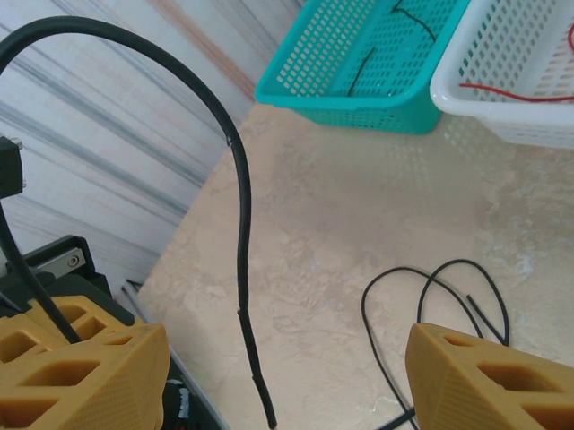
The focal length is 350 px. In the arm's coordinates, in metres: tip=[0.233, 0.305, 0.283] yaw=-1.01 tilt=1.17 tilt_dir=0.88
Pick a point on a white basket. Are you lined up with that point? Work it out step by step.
White basket: at (508, 44)
Where the gripper would land if it went straight down: (494, 414)
Gap right in the picture ≈ 0.116 m
Gap up in the picture ≈ 0.309 m
Picture right, in the arm's axes = (cos(yaw), sin(yaw)) = (cos(-1.01), sin(-1.01)) = (0.532, -0.847)
Picture up, in the arm's axes = (-sin(yaw), cos(yaw)) = (0.847, 0.532)
Move = gap right × picture right + gap up × picture up = 0.116 × (0.532, -0.847) + 0.309 × (0.847, 0.532) = (0.323, 0.066) m
Goal = tip + move = (0.233, 0.305) + (0.323, 0.066) = (0.556, 0.371) m
Length of the move = √(0.323² + 0.066²) = 0.330 m
Lined up (within 0.02 m)? 0.330 ≥ 0.02, so no
